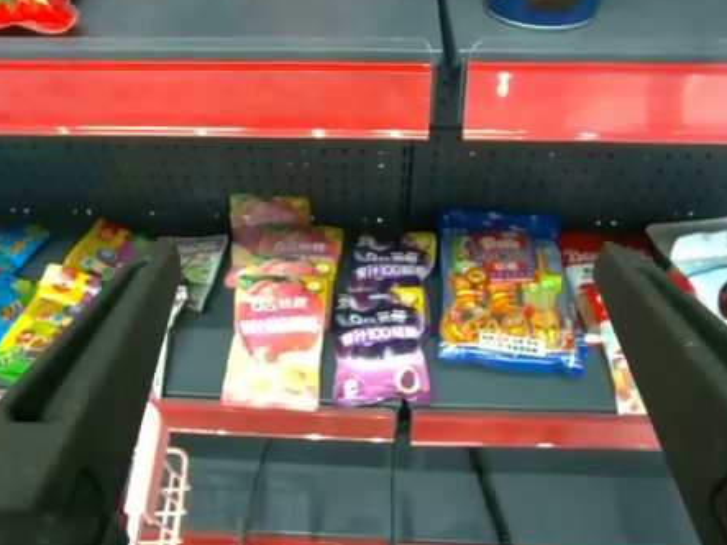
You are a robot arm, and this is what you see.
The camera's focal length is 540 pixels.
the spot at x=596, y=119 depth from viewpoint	279mm
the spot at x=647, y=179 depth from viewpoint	709mm
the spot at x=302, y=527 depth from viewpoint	884mm
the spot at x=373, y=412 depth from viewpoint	587mm
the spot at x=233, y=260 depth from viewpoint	719mm
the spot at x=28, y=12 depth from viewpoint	295mm
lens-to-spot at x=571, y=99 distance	275mm
